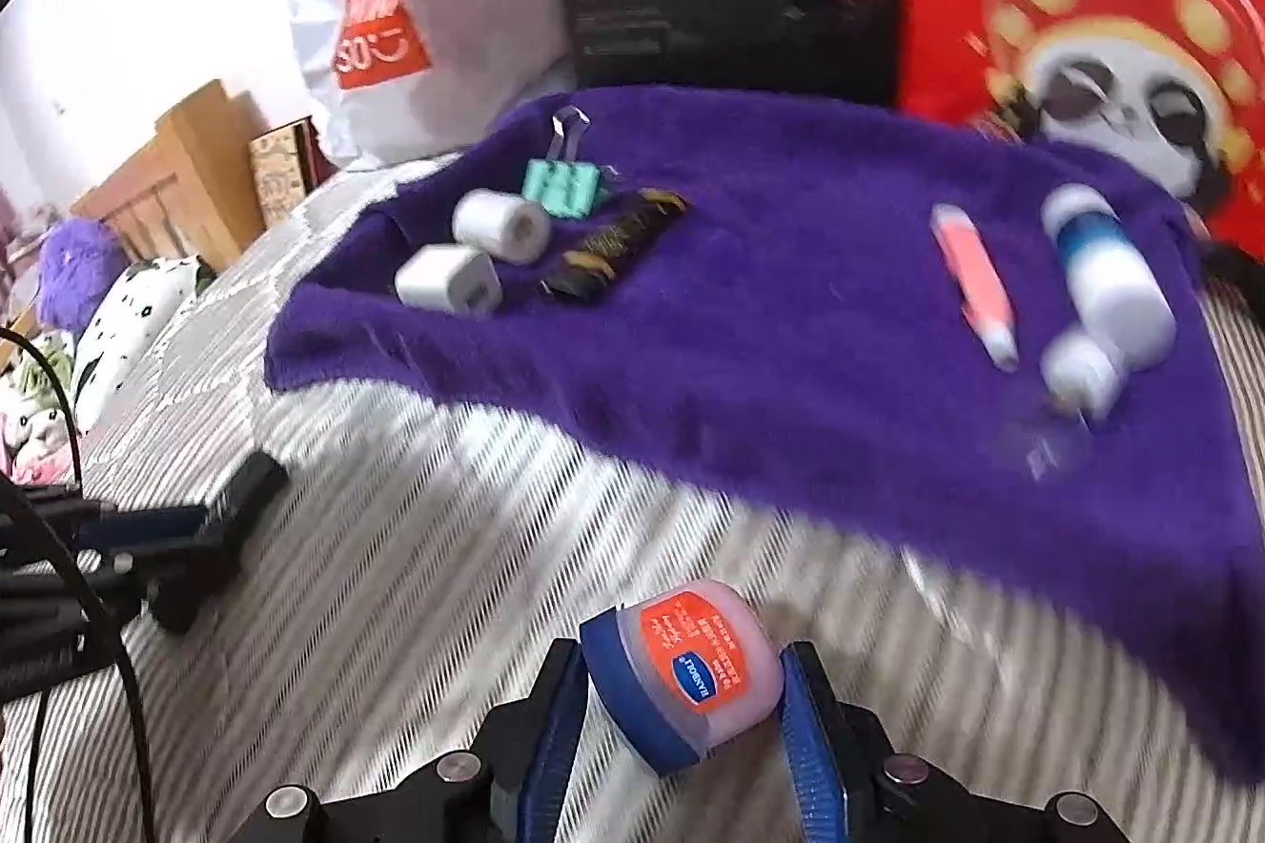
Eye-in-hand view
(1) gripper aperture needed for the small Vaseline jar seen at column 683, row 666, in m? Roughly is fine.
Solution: 0.03m or so.
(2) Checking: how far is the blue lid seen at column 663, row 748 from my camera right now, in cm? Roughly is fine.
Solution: I'd estimate 10cm.
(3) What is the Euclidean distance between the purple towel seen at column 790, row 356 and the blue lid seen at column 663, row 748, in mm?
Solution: Around 125mm.
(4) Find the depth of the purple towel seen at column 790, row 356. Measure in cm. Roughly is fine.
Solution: It's about 18cm away.
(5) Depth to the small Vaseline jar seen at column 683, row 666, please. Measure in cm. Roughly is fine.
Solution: 11cm from the camera.
